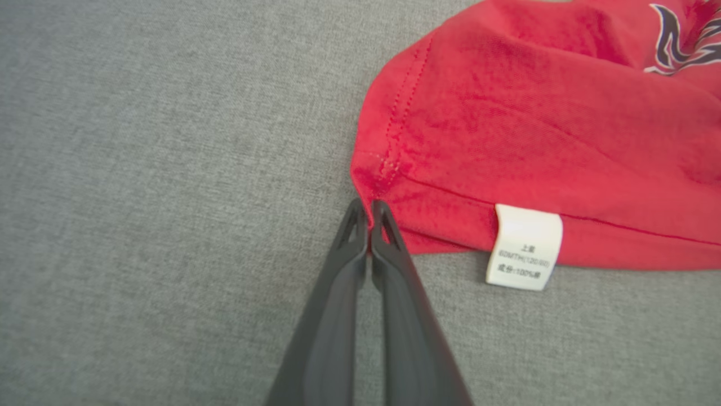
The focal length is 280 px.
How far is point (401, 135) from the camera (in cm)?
10.5
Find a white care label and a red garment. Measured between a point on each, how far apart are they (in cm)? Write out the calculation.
White care label: at (524, 255), depth ≈ 9.9 cm
Red garment: at (544, 109), depth ≈ 10.3 cm
Gap in the image plane ≈ 5.6 cm
Depth gap = 10.3 − 9.9 = 0.4 cm
Total distance = √(gap in the image plane² + depth gap²) = √(5.6² + 0.4²) = 5.6 cm
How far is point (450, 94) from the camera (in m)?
0.103
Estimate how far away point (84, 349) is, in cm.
8.2
